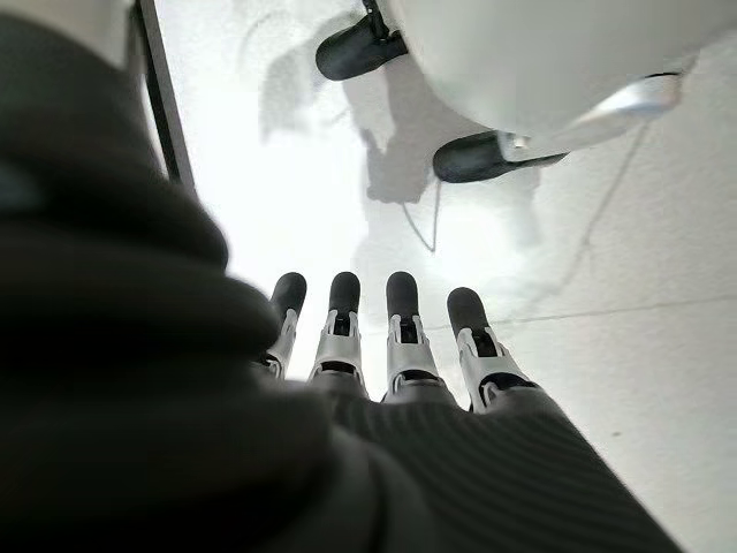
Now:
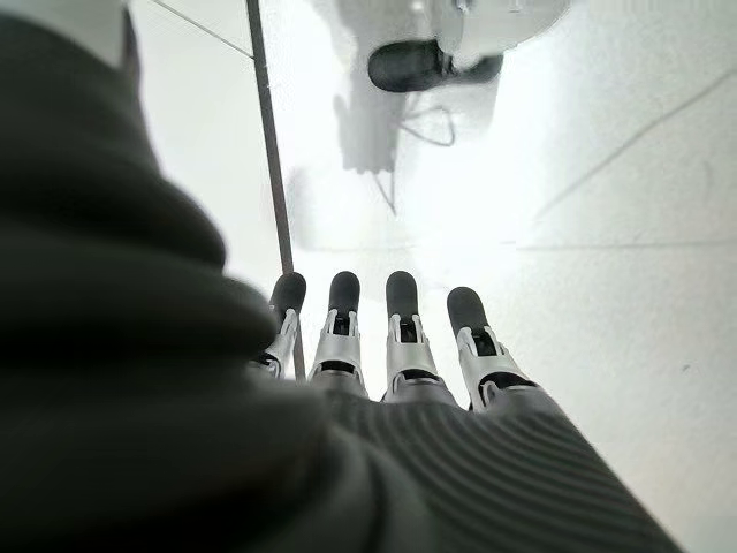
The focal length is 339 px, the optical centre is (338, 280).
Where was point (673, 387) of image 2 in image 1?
[625, 447]
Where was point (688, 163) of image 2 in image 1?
[579, 234]
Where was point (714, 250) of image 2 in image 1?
[629, 309]
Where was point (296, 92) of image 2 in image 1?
[231, 220]
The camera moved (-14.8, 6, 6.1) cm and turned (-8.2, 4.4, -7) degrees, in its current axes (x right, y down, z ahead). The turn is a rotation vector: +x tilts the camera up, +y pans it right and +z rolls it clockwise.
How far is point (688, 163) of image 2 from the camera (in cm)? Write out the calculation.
In image 1: (579, 234)
Lens distortion: too large to triangulate
Depth by eye ≈ 44.3 cm
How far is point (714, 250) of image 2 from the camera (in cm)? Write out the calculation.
In image 1: (629, 309)
Lens distortion: too large to triangulate
Depth by eye ≈ 46.0 cm
